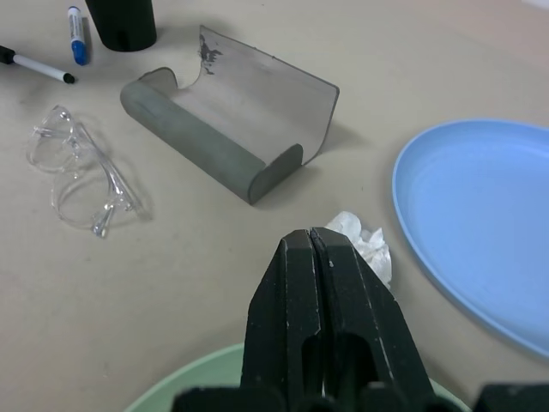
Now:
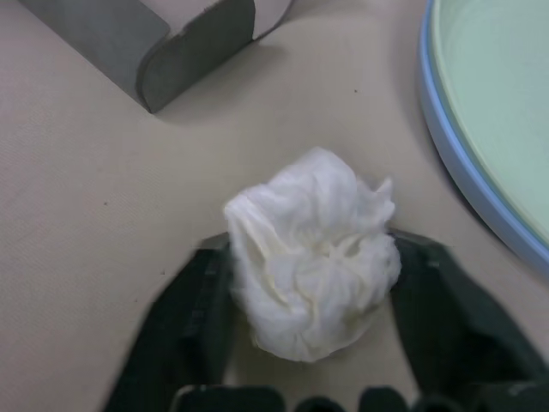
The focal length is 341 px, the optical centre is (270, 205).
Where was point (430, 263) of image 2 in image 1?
on the gripper
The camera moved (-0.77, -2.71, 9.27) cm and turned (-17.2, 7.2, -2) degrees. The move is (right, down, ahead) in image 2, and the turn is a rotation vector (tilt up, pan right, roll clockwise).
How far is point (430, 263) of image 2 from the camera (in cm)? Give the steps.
In image 1: it moves with the camera, so can't triangulate
Depth by eye ≈ 7.5 cm
